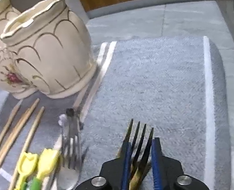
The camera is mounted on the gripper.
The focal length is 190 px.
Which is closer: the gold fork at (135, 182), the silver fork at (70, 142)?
the gold fork
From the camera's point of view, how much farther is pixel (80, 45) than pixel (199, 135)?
5.9 cm
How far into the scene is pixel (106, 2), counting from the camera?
159.0 cm
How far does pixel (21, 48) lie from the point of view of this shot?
15.8 cm
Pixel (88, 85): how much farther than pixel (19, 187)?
6.7 cm
